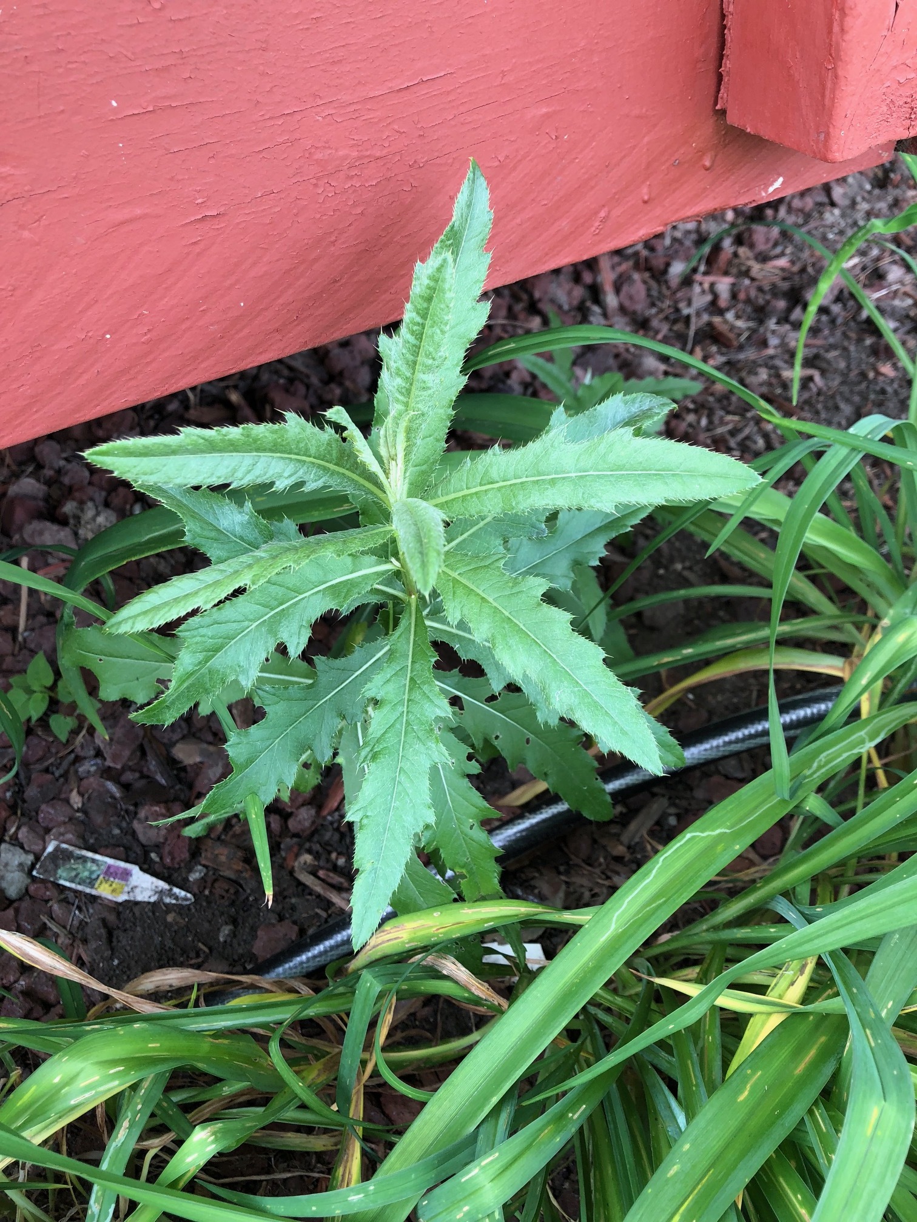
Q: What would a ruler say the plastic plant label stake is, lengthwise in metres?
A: 0.111 metres
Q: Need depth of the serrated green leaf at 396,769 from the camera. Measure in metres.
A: 0.616 metres
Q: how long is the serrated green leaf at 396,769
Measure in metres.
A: 0.176 metres
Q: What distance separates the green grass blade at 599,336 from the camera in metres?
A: 0.827 metres
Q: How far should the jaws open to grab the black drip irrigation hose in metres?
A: 0.018 metres
